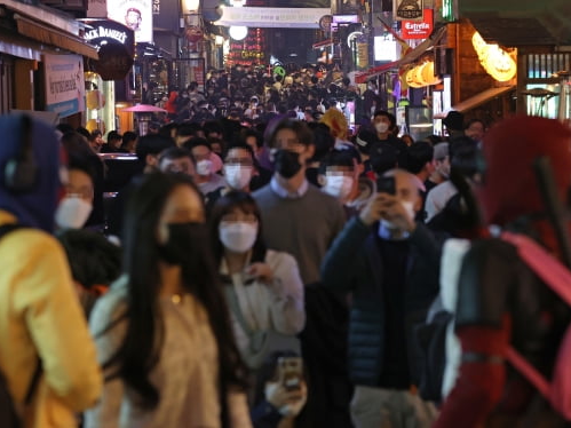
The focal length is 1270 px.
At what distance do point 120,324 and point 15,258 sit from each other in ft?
1.78

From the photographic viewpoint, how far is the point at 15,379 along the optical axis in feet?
13.1

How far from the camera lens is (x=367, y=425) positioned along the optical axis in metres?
6.27

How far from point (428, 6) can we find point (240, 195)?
103 ft

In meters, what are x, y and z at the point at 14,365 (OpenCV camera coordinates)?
(-0.84, 0.47, 3.96)

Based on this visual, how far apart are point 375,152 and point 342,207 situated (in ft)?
6.81

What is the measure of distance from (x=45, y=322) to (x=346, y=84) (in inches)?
2408

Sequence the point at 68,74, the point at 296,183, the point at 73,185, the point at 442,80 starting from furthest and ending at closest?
the point at 442,80 → the point at 68,74 → the point at 296,183 → the point at 73,185

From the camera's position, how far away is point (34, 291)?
385 centimetres

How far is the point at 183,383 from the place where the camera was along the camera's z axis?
4270mm

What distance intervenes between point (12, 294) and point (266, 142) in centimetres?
481

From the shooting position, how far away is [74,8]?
1024 inches

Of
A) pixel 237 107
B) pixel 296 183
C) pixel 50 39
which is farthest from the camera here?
pixel 237 107

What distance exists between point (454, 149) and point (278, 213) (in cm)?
244

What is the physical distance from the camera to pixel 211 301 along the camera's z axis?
438cm

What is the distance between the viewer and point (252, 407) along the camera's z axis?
20.3 ft

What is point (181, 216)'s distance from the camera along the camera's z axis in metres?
4.30

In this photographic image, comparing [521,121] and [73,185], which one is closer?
[521,121]

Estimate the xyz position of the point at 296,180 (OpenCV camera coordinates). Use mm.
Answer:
(69, -203, 7668)

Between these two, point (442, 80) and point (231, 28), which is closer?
point (442, 80)

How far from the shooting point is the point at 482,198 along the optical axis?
3897 millimetres

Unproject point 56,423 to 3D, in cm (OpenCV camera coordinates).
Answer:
(-73, 67, 408)

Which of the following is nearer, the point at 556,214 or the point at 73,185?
the point at 556,214
